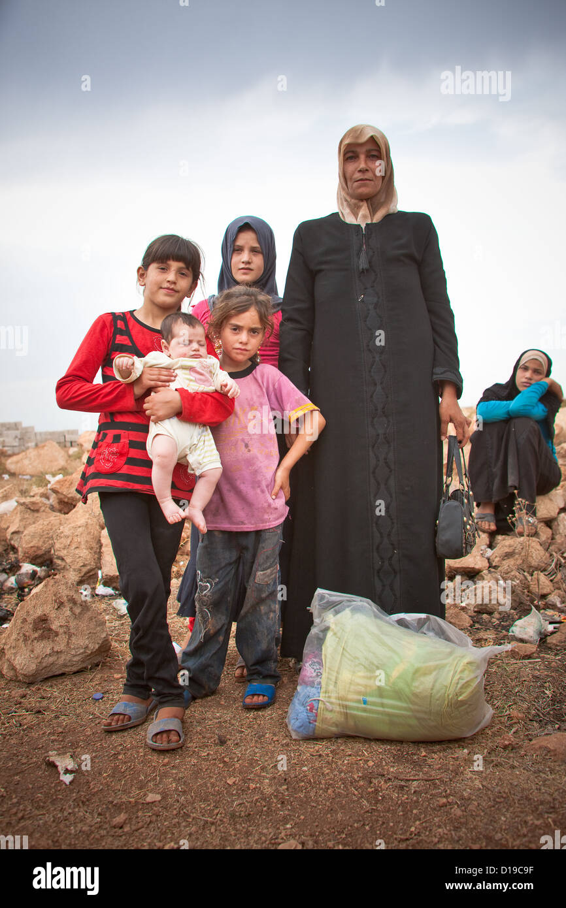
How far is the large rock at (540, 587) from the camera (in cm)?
414.5
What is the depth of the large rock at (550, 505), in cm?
573.8
